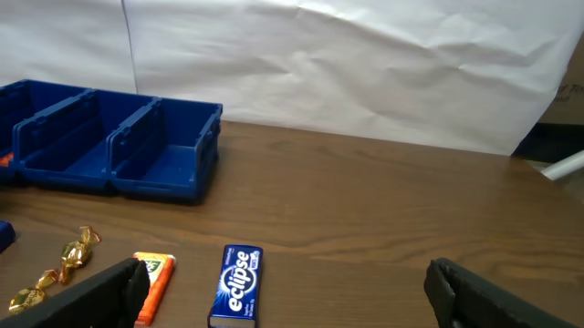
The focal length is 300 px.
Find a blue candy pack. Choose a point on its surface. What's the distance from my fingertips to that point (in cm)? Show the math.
Where the fingertips would meet: pixel (291, 258), depth: about 9.9 cm
Blue candy pack: pixel (234, 311), depth: about 23.3 cm
Forward = object depth - fingertip depth = 23.3 - 9.9 = 13.4 cm
Right of the fingertips: about -4.4 cm
Down from the fingertips: about 8.2 cm
Total distance = sqrt(forward^2 + right^2 + down^2) = sqrt(13.4^2 + (-4.4)^2 + 8.2^2) = 16.3 cm
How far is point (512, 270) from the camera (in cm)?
34.9
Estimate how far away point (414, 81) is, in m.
0.55
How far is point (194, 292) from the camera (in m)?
0.27
